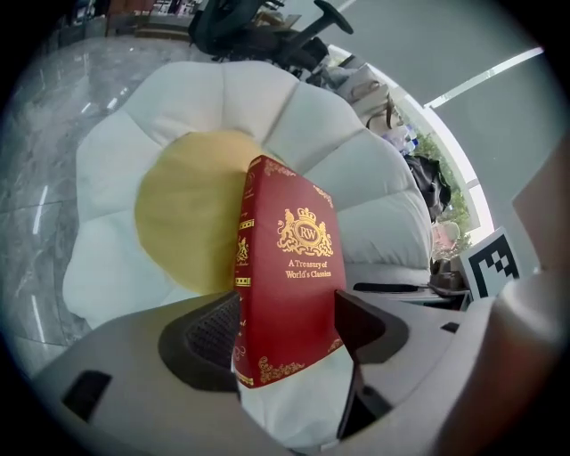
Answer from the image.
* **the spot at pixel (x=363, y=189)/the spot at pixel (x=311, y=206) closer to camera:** The spot at pixel (x=311, y=206)
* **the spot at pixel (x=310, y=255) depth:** 17 centimeters
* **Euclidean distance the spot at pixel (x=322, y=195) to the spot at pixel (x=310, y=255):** 12 centimeters
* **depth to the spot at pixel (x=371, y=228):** 30 centimeters
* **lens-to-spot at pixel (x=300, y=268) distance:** 16 centimeters
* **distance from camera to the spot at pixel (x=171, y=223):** 13 centimeters
